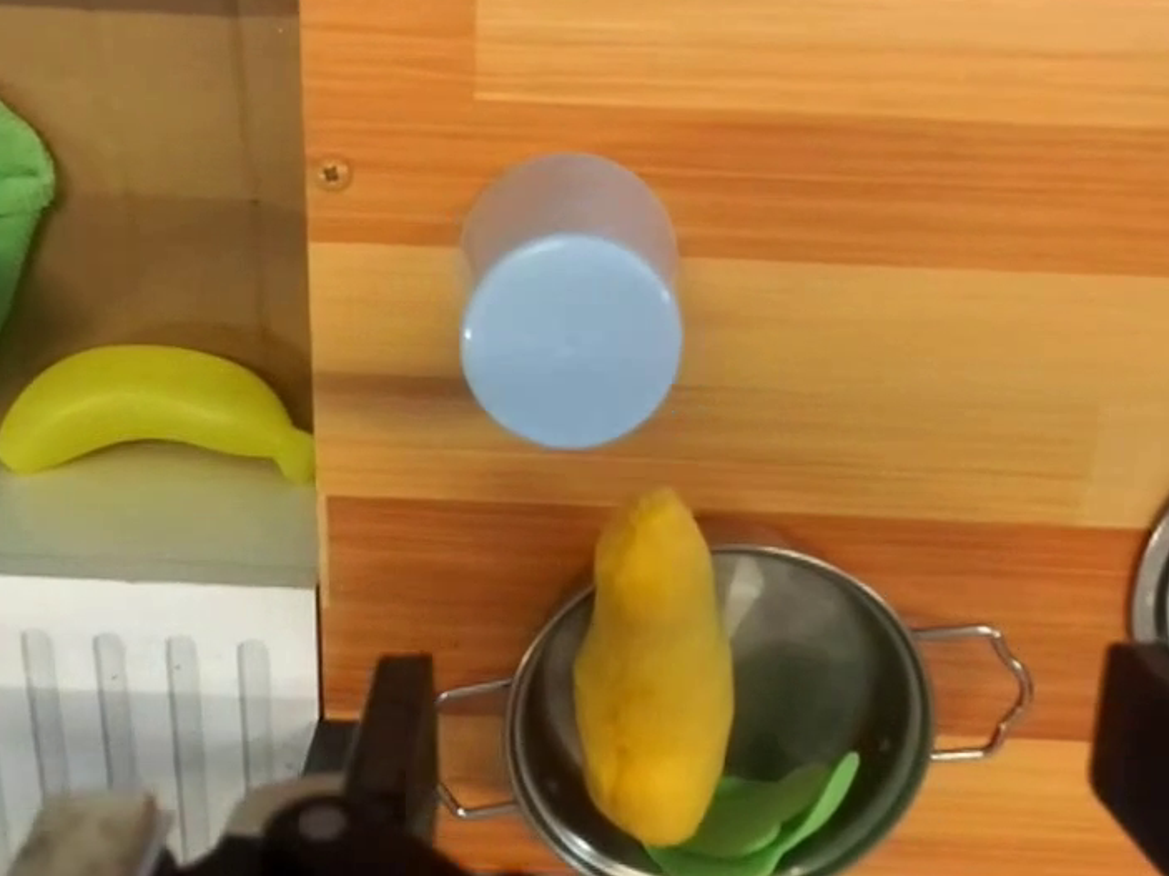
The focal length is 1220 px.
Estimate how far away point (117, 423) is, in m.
0.36
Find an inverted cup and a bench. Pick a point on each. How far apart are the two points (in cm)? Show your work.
Inverted cup: at (571, 339), depth ≈ 20.9 cm
Bench: at (1000, 339), depth ≈ 27.7 cm
Gap in the image plane ≈ 9.8 cm
Depth gap = 27.7 − 20.9 = 6.8 cm
Total distance = √(gap in the image plane² + depth gap²) = √(9.8² + 6.8²) = 11.9 cm
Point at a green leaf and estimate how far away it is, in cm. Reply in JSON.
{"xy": [757, 831], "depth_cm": 28.0}
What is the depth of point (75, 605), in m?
0.31
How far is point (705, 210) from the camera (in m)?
0.27
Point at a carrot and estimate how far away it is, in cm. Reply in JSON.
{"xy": [654, 674], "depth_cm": 24.2}
